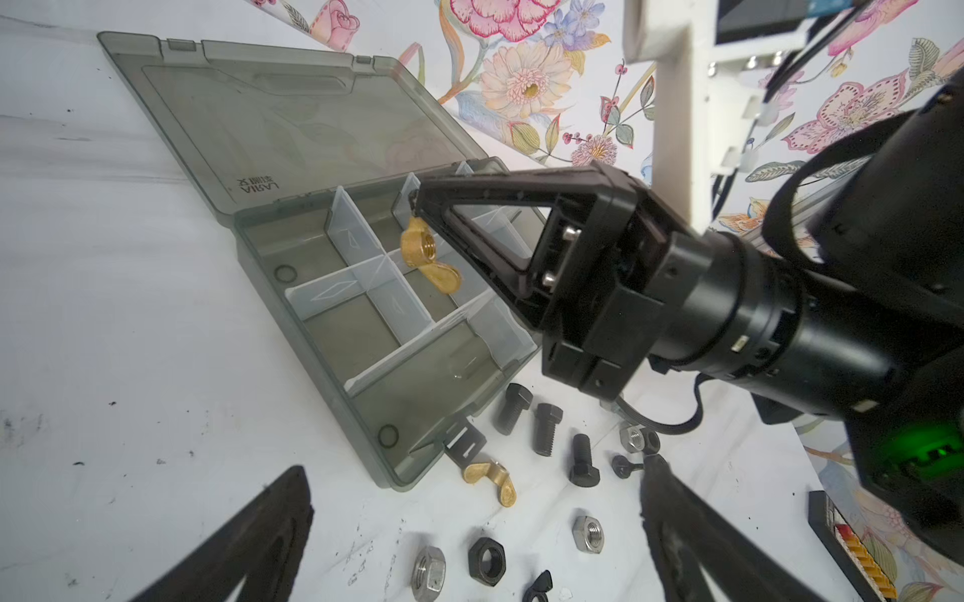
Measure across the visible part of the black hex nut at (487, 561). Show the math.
True size ≈ 2.7 cm
Edge pixels: (468, 561), (505, 561)
Size in pixels = 505 − 468 = 37 px
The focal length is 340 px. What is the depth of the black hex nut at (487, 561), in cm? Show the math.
Distance from the camera = focal length × true size ÷ size in pixels = 340 × 2.7 ÷ 37 = 24.8 cm
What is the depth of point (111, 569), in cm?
16.0
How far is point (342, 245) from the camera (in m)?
0.286
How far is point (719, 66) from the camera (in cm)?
10.7
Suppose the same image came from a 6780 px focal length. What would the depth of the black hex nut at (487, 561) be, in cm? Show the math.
Distance from the camera = focal length × true size ÷ size in pixels = 6780 × 2.7 ÷ 37 = 494.8 cm
